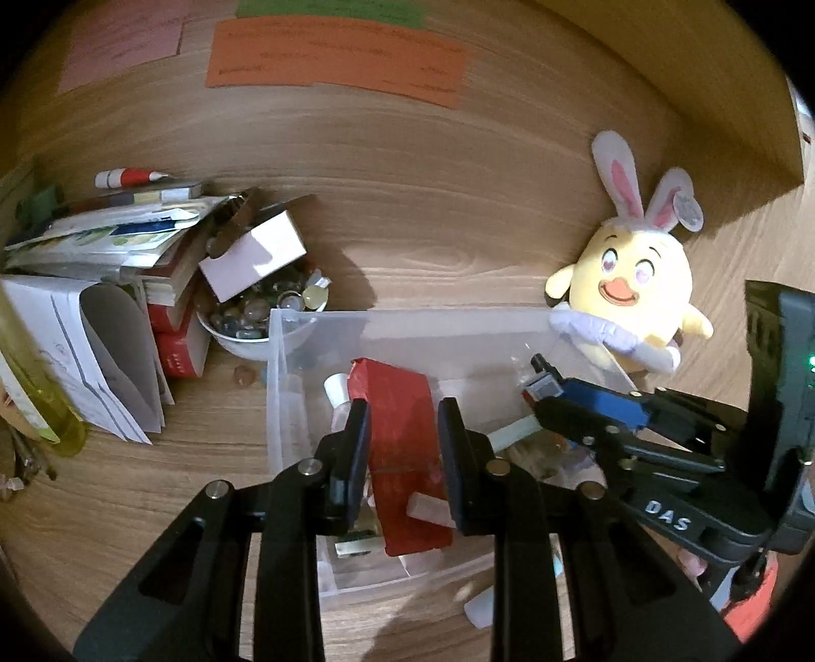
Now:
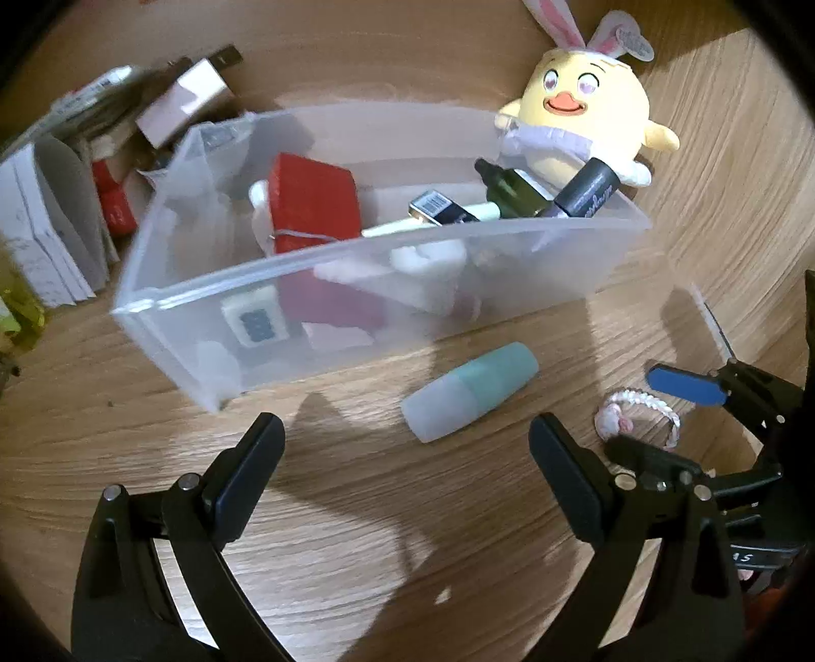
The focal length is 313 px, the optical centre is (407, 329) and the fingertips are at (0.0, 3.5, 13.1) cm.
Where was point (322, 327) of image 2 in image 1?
[411, 554]
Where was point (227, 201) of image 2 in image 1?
[300, 385]
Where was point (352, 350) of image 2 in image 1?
[428, 563]
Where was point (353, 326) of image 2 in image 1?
[433, 548]
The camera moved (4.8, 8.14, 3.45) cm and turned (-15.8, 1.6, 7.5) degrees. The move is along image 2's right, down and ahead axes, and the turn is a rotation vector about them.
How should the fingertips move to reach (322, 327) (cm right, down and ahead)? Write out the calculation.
Match in image 1: (411, 554)
Lens distortion: too large to triangulate
Depth by eye ≈ 11.2 cm
Right of the camera = (x - centre x) · depth / focal length = (322 - 407) · 11.2 / 313 = -3.0 cm
Down from the camera = (y - centre y) · depth / focal length = (327 - 329) · 11.2 / 313 = -0.1 cm
From the fingertips = (right, down, depth) - fingertips = (-3.0, -0.1, 11.2) - (0.0, 3.5, 13.1) = (-3.0, -3.6, -1.9) cm
Between the fingers? no
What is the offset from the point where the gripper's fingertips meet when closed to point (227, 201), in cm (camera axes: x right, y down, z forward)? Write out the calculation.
Match in image 1: (300, 385)
Lens distortion: too large to triangulate
Depth by eye ≈ 19.0 cm
Right of the camera ≈ -13.3 cm
Down from the camera ≈ -9.4 cm
From the fingertips = (right, down, depth) - fingertips = (-13.3, -9.4, 19.0) - (0.0, 3.5, 13.1) = (-13.3, -12.9, 5.9) cm
Between the fingers? no
